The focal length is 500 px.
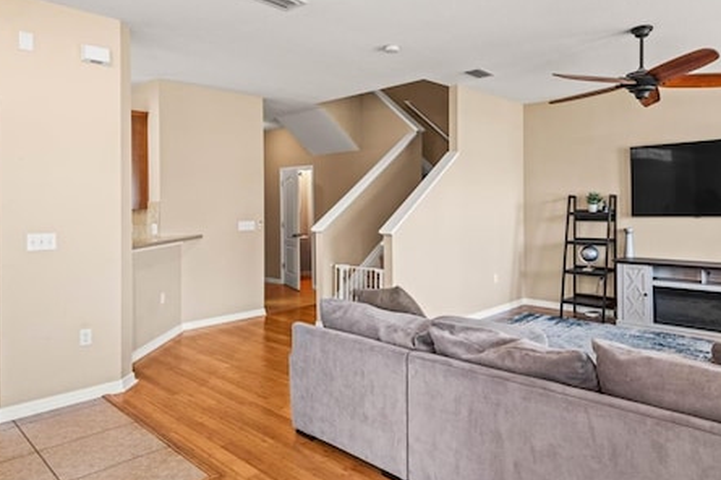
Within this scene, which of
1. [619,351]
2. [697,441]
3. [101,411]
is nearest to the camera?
[697,441]

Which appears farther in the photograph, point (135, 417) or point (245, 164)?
point (245, 164)

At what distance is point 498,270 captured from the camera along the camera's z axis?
645 cm

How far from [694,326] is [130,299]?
17.5 ft

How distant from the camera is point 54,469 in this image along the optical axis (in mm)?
2961

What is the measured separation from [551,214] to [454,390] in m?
4.89

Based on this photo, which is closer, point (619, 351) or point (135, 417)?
point (619, 351)

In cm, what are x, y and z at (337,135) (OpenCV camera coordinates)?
(-33, -163, 777)

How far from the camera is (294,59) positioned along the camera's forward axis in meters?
4.69

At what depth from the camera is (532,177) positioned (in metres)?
6.67

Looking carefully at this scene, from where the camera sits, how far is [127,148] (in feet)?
13.2

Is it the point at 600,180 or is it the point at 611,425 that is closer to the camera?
the point at 611,425

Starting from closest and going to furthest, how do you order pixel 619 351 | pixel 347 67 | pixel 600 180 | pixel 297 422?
pixel 619 351, pixel 297 422, pixel 347 67, pixel 600 180

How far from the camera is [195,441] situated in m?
3.16

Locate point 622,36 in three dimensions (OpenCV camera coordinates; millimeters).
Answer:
(2148, -1665, 3804)

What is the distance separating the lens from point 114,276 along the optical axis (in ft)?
13.0

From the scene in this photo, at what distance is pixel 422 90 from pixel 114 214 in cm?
504

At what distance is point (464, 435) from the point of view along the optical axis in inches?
86.3

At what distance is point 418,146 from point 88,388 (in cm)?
494

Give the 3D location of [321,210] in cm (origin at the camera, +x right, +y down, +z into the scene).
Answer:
(-62, -52, 856)

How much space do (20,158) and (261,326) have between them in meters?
3.00

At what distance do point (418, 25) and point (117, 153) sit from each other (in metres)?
2.44

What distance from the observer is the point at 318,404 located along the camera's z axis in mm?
2968
